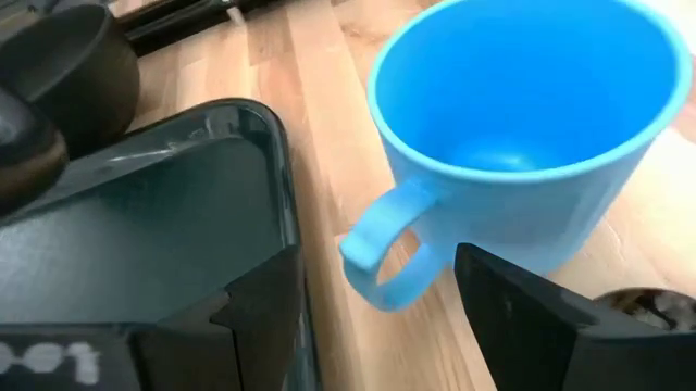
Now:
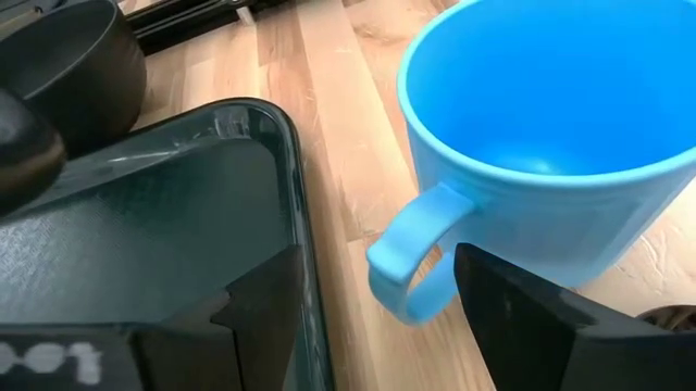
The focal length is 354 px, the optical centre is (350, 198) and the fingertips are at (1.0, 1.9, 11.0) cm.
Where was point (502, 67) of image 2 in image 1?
[473, 67]
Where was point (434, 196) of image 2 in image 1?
[401, 191]
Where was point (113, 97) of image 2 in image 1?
[109, 99]
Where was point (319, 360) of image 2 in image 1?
[306, 353]
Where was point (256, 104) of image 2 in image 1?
[246, 104]
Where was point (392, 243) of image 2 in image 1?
[361, 236]
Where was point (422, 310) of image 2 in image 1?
[400, 297]
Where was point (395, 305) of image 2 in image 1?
[369, 293]
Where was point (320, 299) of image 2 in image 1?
[306, 292]
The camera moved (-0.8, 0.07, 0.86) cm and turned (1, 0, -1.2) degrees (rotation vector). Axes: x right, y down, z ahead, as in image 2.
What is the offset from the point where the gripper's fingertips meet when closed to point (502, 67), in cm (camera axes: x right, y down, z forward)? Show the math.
Same point in image 1: (473, 67)
Lens distortion: small
Without the rotation = (473, 67) rotated by (-1, 0, 1.2) degrees = (475, 77)
Disparity in x = 475 - 502 = -27 px
Pixels from centre = 475 - 350 = 125 px
Depth = (focal length * move right - pixels from centre * move ahead) / disparity = (354 * (-0.8) - 125 * 0.86) / (-27) = (-283.2 - 107.5) / (-27) = -390.7 / (-27) = 14.5 cm
Right of the camera = (x - centre x) * depth / focal length = (502 - 350) * 14.5 / 354 = 6.2 cm
Down from the camera = (y - centre y) * depth / focal length = (67 - 198) * 14.5 / 354 = -5.4 cm
From the fingertips = (right, down, depth) - fingertips = (6.2, -5.4, 14.5) - (1.0, 1.9, 11.0) = (5.2, -7.3, 3.5) cm
Would the fingertips close on that exact spot? no
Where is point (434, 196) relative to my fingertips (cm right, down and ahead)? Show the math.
Same point in image 1: (401, 191)
Lens distortion: small
Without the rotation = (401, 191) rotated by (-1, 0, 1.2) degrees = (401, 198)
Disparity in x = 401 - 434 = -33 px
Pixels from centre = 401 - 350 = 51 px
Depth = (focal length * move right - pixels from centre * move ahead) / disparity = (354 * (-0.8) - 51 * 0.86) / (-33) = (-283.2 - 43.86) / (-33) = -327.06 / (-33) = 9.9 cm
Right of the camera = (x - centre x) * depth / focal length = (434 - 350) * 9.9 / 354 = 2.3 cm
Down from the camera = (y - centre y) * depth / focal length = (196 - 198) * 9.9 / 354 = -0.1 cm
From the fingertips = (right, down, depth) - fingertips = (2.3, -0.1, 9.9) - (1.0, 1.9, 11.0) = (1.3, -2.0, -1.1) cm
Would the fingertips close on that exact spot? no
